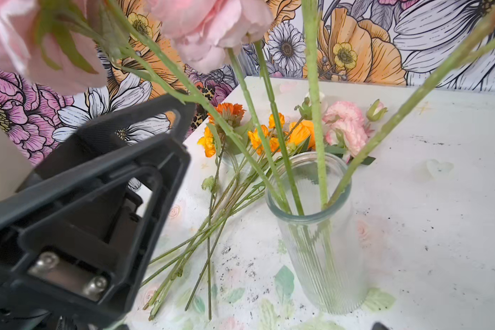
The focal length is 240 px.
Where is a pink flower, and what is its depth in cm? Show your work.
Position in the image: (212, 12)
Edges: (162, 24), (270, 24)
Apparent size = 270 − 162 = 108 px
Real size ≈ 6.1 cm
Depth = focal length × real size / apparent size = 240 × 6.1 / 108 = 13.6 cm
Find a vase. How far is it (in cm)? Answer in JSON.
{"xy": [318, 233], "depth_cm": 18.4}
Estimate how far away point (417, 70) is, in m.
0.477
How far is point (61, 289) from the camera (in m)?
0.093
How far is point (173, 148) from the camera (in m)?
0.091
